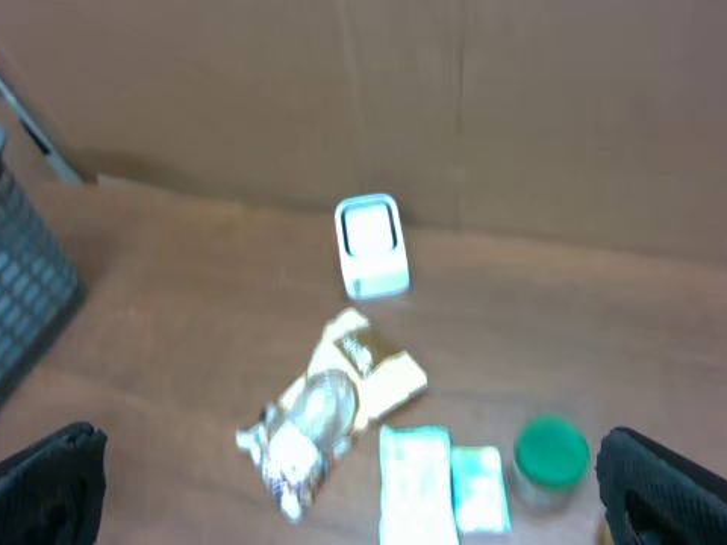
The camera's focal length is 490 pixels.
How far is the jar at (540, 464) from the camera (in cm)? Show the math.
Actual size ≈ 6.4 cm
Edges: (514, 464), (586, 464)
Size in pixels = 586 - 514 = 72 px
Depth = focal length · actual size / size in pixels = 490 · 6.4 / 72 = 43.6 cm
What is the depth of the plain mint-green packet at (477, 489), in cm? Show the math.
Actual size ≈ 5.1 cm
Edges: (454, 491), (505, 488)
Size in pixels = √((505 - 454)² + (491 - 488)²) = 51 px
Depth = focal length · actual size / size in pixels = 490 · 5.1 / 51 = 49.0 cm
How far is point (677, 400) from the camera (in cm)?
54.9
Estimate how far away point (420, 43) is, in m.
0.560
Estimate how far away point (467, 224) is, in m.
0.757
